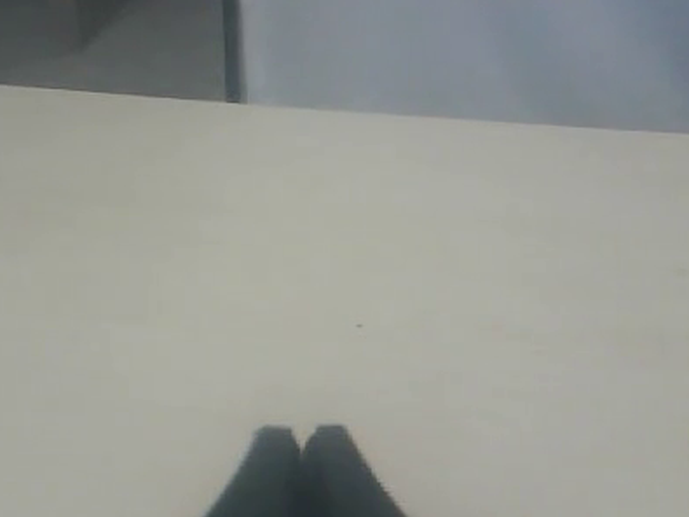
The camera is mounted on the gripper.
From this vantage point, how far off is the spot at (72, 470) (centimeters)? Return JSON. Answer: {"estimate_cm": 34.9}
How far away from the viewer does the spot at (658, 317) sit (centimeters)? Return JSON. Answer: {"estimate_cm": 45.7}
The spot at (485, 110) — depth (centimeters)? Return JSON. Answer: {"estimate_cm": 92.5}
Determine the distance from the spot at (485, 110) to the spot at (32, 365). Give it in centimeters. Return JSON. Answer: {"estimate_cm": 63.7}
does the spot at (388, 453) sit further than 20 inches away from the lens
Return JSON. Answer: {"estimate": false}
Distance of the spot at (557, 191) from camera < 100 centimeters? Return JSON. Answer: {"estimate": true}
